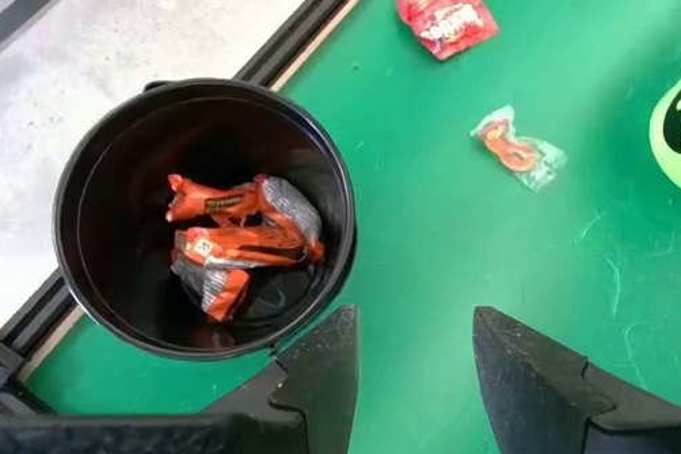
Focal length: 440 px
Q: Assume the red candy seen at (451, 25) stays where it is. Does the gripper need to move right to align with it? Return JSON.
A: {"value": true}
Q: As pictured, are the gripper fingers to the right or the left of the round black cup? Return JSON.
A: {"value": "right"}
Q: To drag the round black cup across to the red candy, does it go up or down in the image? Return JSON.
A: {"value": "up"}
